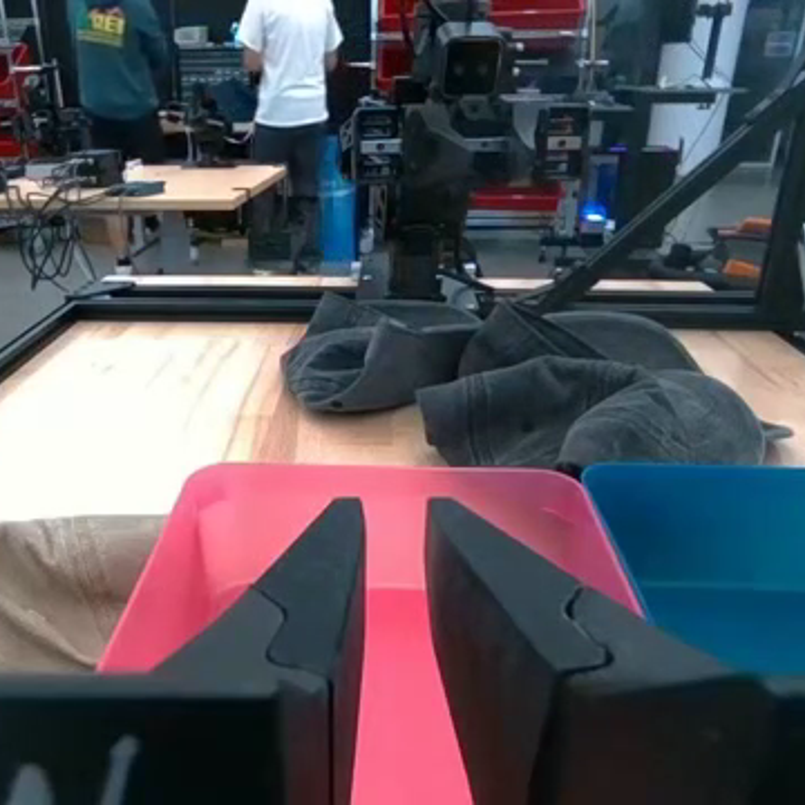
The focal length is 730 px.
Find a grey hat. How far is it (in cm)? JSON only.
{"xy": [689, 412], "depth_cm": 39.9}
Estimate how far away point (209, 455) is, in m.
0.519
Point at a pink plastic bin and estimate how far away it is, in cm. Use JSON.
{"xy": [247, 506], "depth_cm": 36.5}
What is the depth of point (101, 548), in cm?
34.4
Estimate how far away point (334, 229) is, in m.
3.174
